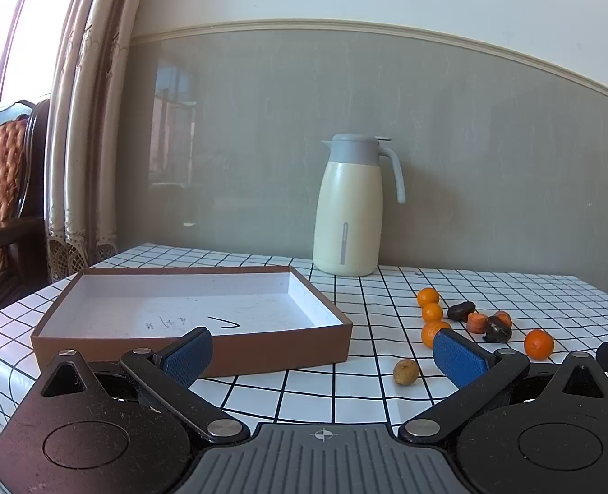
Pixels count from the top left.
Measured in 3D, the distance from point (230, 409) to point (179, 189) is 0.65 meters.
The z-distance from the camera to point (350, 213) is 0.63 meters.
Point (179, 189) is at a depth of 0.79 meters.
